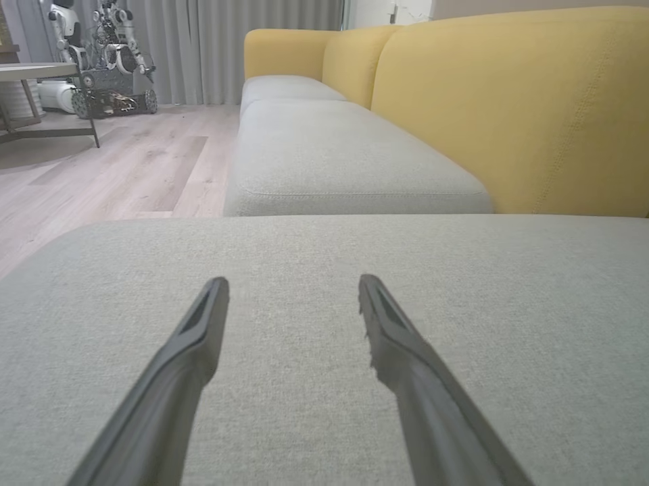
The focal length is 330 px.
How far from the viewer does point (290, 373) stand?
0.230 meters

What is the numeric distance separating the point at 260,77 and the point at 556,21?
2156 mm

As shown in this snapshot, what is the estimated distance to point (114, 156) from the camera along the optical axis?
70.03 inches

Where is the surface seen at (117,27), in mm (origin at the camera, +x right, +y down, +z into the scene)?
(-1741, -1837, 2642)

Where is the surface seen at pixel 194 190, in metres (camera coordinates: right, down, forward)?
(-0.584, -0.236, 1.443)

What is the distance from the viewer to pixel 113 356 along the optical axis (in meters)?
0.230

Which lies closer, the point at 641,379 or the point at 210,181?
the point at 641,379

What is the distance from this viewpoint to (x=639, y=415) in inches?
8.99

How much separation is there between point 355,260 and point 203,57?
3671mm

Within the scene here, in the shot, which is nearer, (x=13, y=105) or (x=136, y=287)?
(x=136, y=287)

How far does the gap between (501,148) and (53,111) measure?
3615 mm

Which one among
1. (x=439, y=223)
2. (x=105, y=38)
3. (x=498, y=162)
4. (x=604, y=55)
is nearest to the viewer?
(x=439, y=223)

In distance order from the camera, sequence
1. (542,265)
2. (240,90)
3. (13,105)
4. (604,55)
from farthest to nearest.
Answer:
(240,90)
(13,105)
(604,55)
(542,265)

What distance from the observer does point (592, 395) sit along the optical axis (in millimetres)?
238

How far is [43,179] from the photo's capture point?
4.694 feet

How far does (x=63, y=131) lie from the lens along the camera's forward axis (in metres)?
1.935

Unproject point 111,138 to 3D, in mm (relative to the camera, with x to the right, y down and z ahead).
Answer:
(-1442, -715, 2120)

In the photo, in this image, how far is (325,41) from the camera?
257.6 cm

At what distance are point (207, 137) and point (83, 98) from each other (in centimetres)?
128.0

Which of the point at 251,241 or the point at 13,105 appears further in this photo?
the point at 13,105

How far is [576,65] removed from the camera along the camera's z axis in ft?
2.017

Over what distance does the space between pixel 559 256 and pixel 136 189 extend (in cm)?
154.0

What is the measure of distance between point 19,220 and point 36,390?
1318 mm
